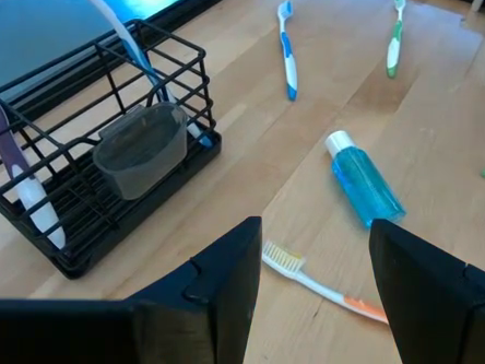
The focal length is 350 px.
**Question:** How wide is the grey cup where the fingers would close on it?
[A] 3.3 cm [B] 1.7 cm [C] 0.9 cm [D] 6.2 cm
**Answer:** [D] 6.2 cm

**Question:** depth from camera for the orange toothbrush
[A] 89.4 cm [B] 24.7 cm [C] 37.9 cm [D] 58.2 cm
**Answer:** [B] 24.7 cm

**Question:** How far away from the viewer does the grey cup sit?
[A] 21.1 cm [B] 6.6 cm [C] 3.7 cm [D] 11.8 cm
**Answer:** [A] 21.1 cm

